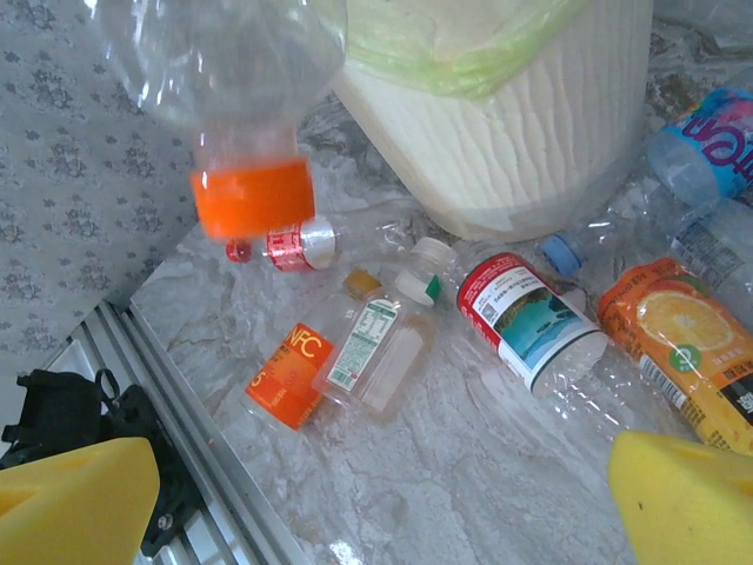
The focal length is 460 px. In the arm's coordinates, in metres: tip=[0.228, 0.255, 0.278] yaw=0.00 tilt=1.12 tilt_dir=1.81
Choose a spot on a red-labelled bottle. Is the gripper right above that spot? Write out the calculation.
Red-labelled bottle: at (530, 319)
Going straight down, the gripper lands at: (568, 559)
Offset right in the picture ≈ 0.016 m, ignoring height (the point only appears left of the landing spot because of the viewpoint)
Offset up in the picture ≈ 0.132 m
Picture right, in the arm's axes = (cos(yaw), sin(yaw)) = (cos(0.00), sin(0.00)) = (1.000, 0.000)
Picture up, in the arm's axes = (-sin(yaw), cos(yaw)) = (0.000, 1.000)
Move = offset right × picture right + offset up × picture up = 0.016 × (1.000, 0.000) + 0.132 × (0.000, 1.000) = (0.016, 0.132) m
Goal = tip + move = (0.228, 0.255) + (0.016, 0.132) = (0.244, 0.387) m
Length of the move = √(0.016² + 0.132²) = 0.133 m
Lined up (within 0.02 m)? 0.133 ≥ 0.02, so no
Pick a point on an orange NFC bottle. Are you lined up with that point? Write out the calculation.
Orange NFC bottle: at (288, 377)
Going straight down, the gripper lands at: (568, 559)
Offset right in the picture ≈ -0.182 m
Offset up in the picture ≈ 0.135 m
Picture right, in the arm's axes = (cos(yaw), sin(yaw)) = (cos(0.00), sin(0.00)) = (1.000, 0.000)
Picture up, in the arm's axes = (-sin(yaw), cos(yaw)) = (0.000, 1.000)
Move = offset right × picture right + offset up × picture up = -0.182 × (1.000, 0.000) + 0.135 × (0.000, 1.000) = (-0.182, 0.135) m
Goal = tip + move = (0.228, 0.255) + (-0.182, 0.135) = (0.046, 0.390) m
Length of the move = √((-0.182)² + 0.135²) = 0.227 m
Lined up (within 0.02 m)? 0.227 ≥ 0.02, so no
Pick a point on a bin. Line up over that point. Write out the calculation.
Bin: at (530, 131)
Going straight down, the gripper lands at: (568, 559)
Offset right in the picture ≈ 0.050 m, ignoring height (the point only appears left of the landing spot because of the viewpoint)
Offset up in the picture ≈ 0.227 m
Picture right, in the arm's axes = (cos(yaw), sin(yaw)) = (cos(0.00), sin(0.00)) = (1.000, 0.000)
Picture up, in the arm's axes = (-sin(yaw), cos(yaw)) = (0.000, 1.000)
Move = offset right × picture right + offset up × picture up = 0.050 × (1.000, 0.000) + 0.227 × (0.000, 1.000) = (0.050, 0.227) m
Goal = tip + move = (0.228, 0.255) + (0.050, 0.227) = (0.278, 0.482) m
Length of the move = √(0.050² + 0.227²) = 0.232 m
Lined up to begin with (within 0.02 m)? 0.232 ≥ 0.02, so no
